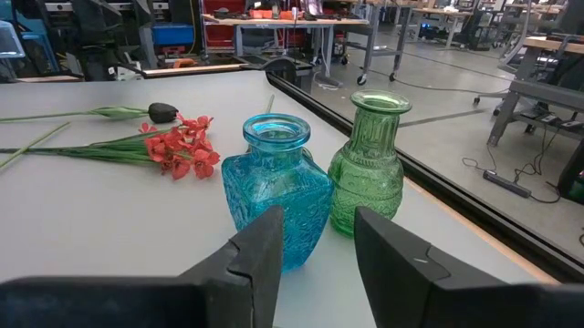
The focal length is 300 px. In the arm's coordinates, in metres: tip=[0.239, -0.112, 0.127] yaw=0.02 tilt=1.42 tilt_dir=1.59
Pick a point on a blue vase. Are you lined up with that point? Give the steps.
Blue vase: pixel (276, 189)
Going straight down, the gripper lands: below the picture
Offset right in the picture ~ -0.021 m
Offset up in the picture ~ 0.075 m
Picture right, in the arm's axes = (cos(yaw), sin(yaw)) = (cos(0.02), sin(0.02)) = (1.000, 0.020)
Picture up, in the arm's axes = (-sin(yaw), cos(yaw)) = (-0.020, 1.000)
Move = offset right * picture right + offset up * picture up = -0.021 * (1.000, 0.020) + 0.075 * (-0.020, 1.000) = (-0.023, 0.075) m
New position = tip + move = (0.239, -0.112) + (-0.023, 0.075) = (0.216, -0.037) m
Length of the move = sqrt((-0.023)**2 + 0.075**2) = 0.078 m
Lined up (within 0.02 m)? 0.078 >= 0.02, so no
